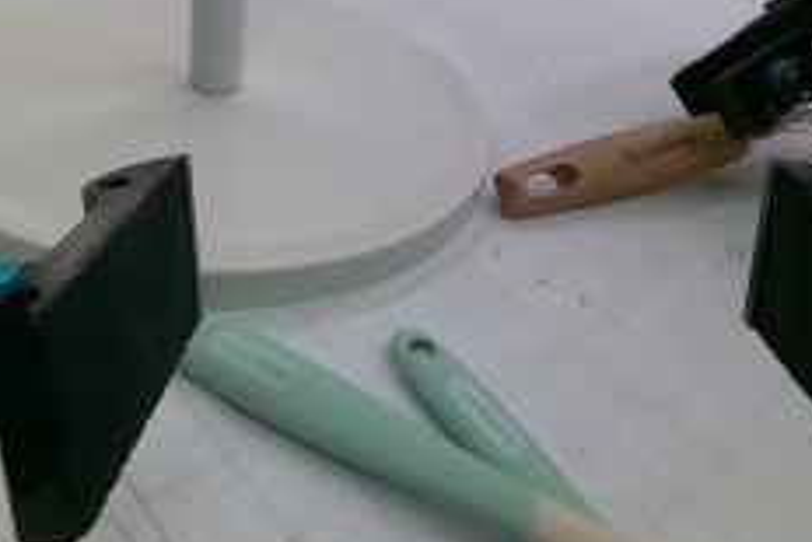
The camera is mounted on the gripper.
For a two-finger grasp, how wide is the wooden handle at (631,162)? I need it in meters. Leave out the unit.
=> 0.025
At what distance from the camera does the wooden handle at (631,162) appear? I need it in meters. Leave out the unit.
=> 0.279
What's the distance from my viewpoint to the brush handle at (239,361)? I need it in meters. Leave out the unit.
=> 0.178
